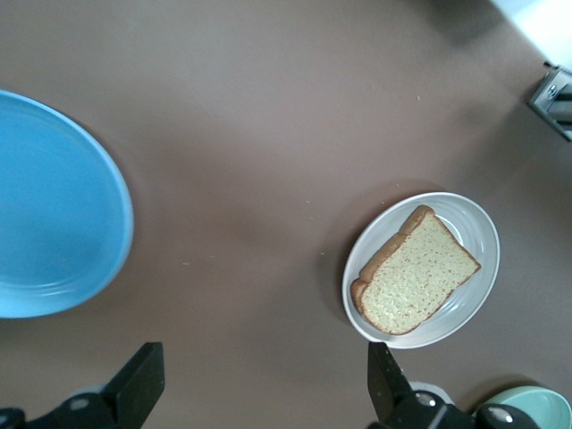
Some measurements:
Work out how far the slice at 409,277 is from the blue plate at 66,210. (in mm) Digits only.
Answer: 362
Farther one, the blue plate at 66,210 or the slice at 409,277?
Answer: slice
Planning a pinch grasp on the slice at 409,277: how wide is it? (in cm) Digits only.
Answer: 13.9
